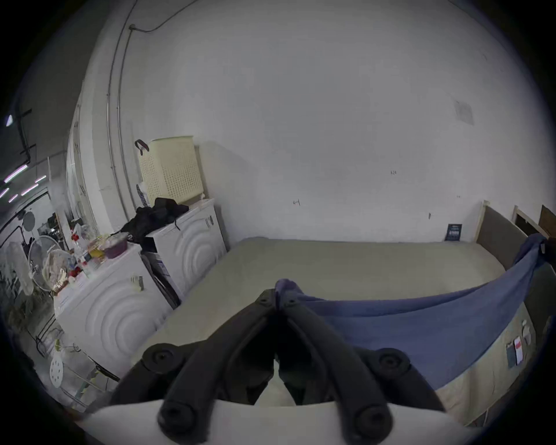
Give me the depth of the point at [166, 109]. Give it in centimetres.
102.5 cm
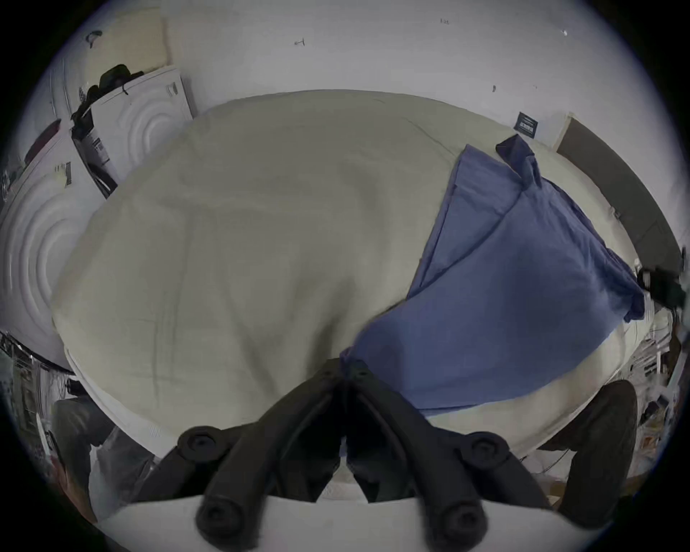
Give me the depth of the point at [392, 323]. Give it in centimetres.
15.1 cm
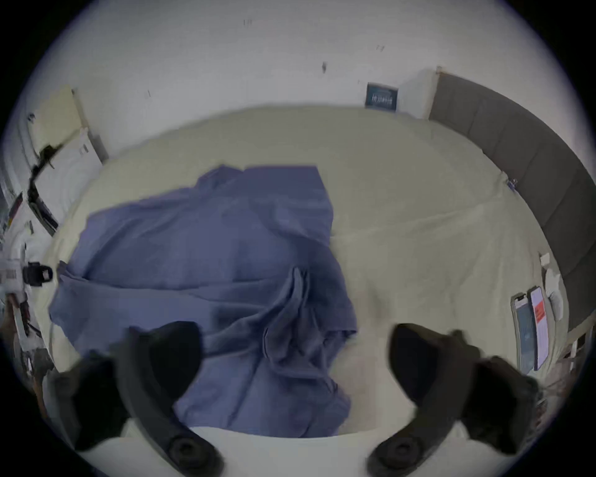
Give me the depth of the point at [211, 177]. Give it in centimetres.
29.1 cm
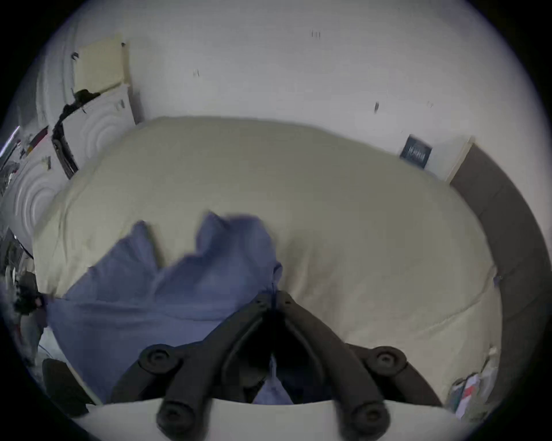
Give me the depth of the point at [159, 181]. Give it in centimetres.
32.7 cm
